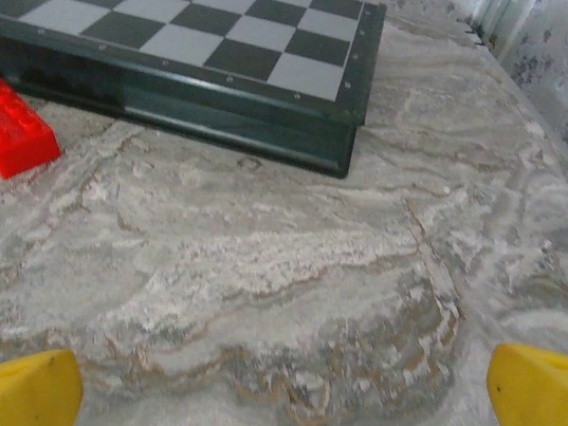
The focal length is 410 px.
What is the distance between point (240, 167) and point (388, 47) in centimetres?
22.8

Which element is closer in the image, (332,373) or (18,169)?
(332,373)

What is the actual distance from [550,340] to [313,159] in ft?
0.505

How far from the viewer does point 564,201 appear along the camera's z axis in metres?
0.269

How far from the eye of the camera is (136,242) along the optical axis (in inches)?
7.89

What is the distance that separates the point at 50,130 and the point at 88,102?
48 mm

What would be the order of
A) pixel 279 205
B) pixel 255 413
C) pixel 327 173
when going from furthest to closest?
pixel 327 173 → pixel 279 205 → pixel 255 413

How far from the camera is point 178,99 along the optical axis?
0.806 feet

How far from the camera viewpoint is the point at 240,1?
0.309 meters

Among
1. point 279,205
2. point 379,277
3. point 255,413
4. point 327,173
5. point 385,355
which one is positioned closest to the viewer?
point 255,413

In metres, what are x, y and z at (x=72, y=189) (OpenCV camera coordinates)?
(-0.112, -0.012, 0.217)

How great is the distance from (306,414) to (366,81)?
19.0cm

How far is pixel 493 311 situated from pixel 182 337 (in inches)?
5.87

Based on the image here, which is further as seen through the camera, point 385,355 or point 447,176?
point 447,176

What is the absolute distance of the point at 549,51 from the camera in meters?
0.435

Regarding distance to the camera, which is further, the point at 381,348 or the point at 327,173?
the point at 327,173

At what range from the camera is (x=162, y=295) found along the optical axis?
18.4 centimetres

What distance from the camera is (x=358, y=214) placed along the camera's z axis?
0.235m

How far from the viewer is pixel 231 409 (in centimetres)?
15.6

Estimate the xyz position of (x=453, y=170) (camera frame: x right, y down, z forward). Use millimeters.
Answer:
(112, -28, 274)

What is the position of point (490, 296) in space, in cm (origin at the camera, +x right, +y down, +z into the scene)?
(10.4, 4.2, 20.9)

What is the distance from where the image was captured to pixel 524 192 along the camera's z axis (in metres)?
0.269

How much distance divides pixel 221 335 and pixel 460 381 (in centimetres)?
10.4
